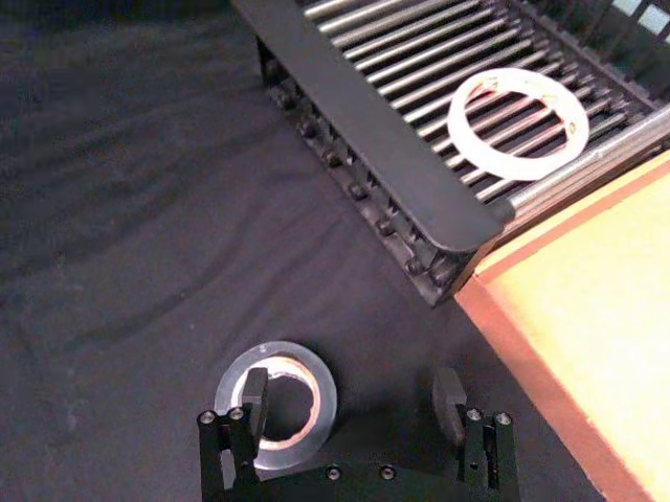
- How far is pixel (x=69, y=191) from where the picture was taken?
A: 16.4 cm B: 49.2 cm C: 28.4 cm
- C
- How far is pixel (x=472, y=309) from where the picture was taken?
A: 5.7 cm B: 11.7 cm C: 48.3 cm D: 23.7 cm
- D
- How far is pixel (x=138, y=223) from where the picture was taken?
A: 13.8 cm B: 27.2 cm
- B
